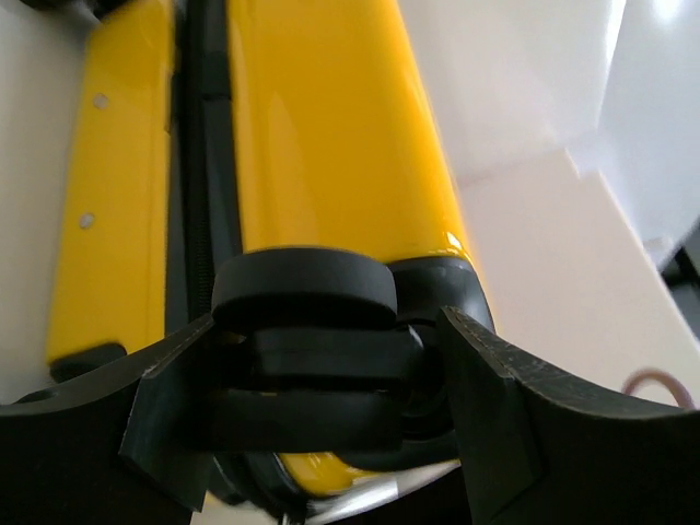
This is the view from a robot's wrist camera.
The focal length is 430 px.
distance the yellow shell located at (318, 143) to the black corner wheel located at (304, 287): 5 inches
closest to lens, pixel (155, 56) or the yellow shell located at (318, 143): The yellow shell located at (318, 143)
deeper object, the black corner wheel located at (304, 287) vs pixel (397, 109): Pixel (397, 109)
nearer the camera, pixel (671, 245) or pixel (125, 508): Pixel (125, 508)
